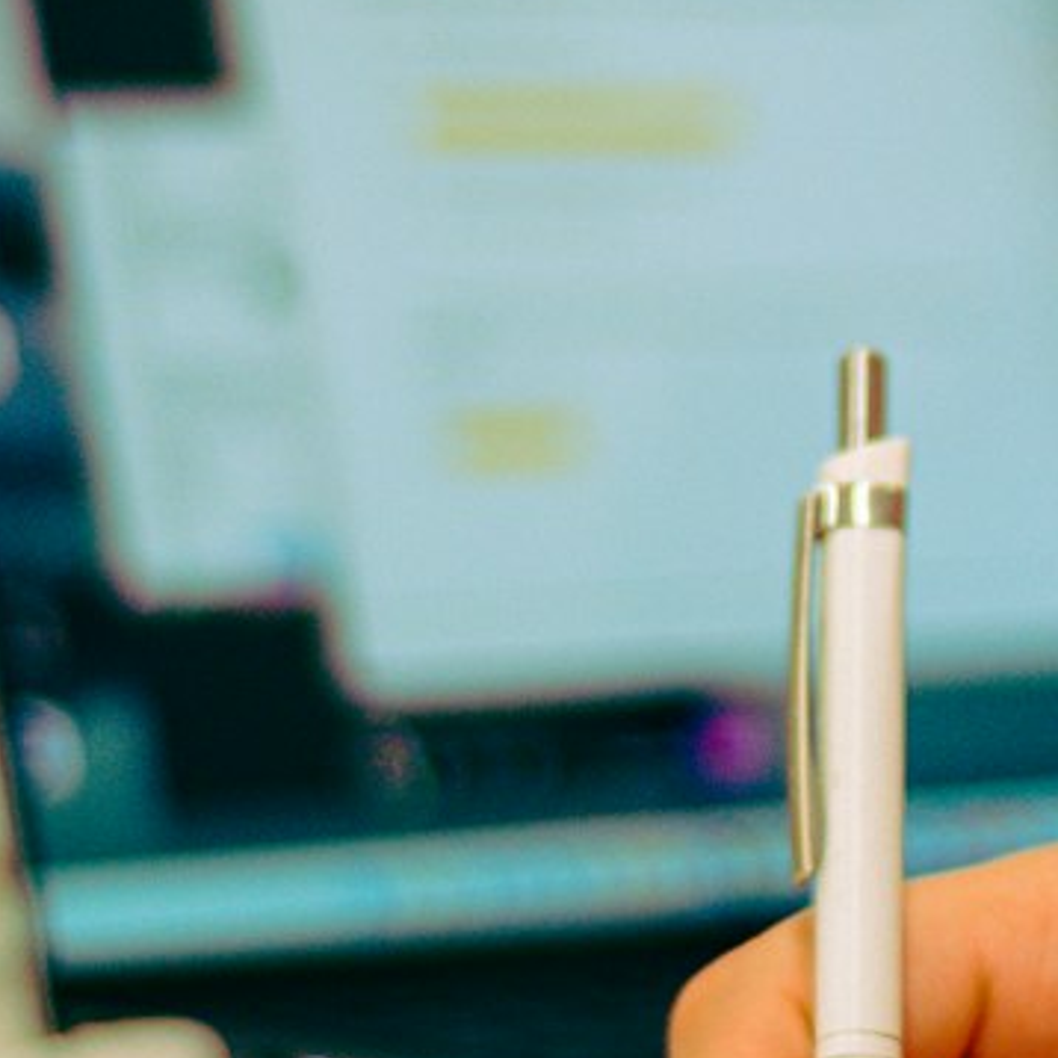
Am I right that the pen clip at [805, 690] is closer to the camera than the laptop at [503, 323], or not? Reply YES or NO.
YES.
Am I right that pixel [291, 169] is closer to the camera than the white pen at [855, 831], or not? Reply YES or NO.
NO.
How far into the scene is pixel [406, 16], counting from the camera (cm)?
The z-distance from the camera to pixel [406, 16] is 69.5 centimetres.
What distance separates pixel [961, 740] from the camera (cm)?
Pixel [961, 740] sits 71.6 centimetres from the camera.
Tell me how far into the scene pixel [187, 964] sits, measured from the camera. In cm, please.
Pixel [187, 964] sits 63.1 centimetres from the camera.
